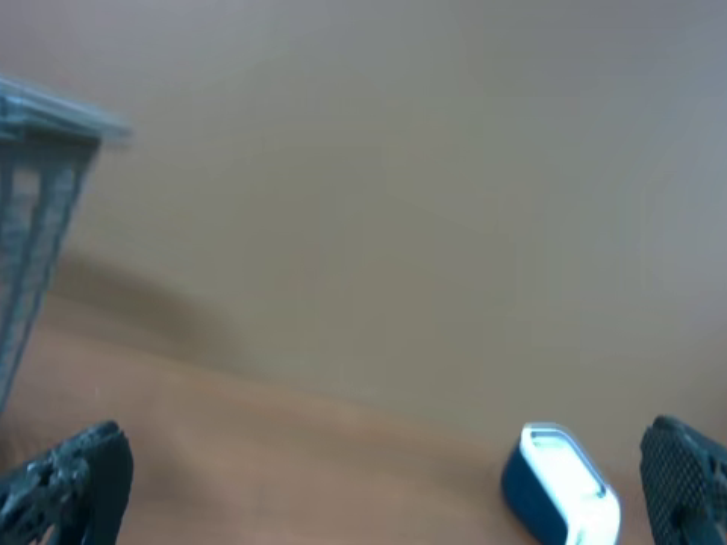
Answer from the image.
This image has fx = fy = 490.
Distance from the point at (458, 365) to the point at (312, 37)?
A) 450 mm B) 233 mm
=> A
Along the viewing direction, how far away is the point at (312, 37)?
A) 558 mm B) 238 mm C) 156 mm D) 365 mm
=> A
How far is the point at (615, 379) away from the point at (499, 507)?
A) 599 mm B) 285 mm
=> B
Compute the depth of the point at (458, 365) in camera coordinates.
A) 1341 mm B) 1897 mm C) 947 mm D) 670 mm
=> D
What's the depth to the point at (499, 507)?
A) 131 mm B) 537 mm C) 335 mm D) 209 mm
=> B
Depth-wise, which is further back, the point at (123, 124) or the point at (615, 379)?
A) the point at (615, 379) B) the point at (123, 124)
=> A
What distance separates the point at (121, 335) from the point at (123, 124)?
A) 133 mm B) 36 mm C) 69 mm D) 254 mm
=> D
